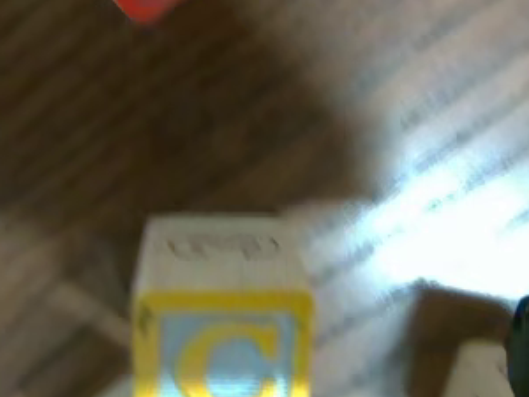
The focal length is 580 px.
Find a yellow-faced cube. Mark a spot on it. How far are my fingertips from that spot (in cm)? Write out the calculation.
Where the fingertips would meet: pixel (229, 330), depth ≈ 9.5 cm
Yellow-faced cube: pixel (221, 293), depth ≈ 9.3 cm
Ahead = object depth - fingertip depth = 9.3 - 9.5 = -0.2 cm
Right of the fingertips ≈ -0.1 cm
Down from the fingertips ≈ -0.7 cm
Straight-line distance = √(ahead² + right² + down²) = √((-0.2)² + (-0.1)² + (-0.7)²) = 0.7 cm
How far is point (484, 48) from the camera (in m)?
0.117
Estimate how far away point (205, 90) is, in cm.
11.6
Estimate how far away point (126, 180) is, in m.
0.119
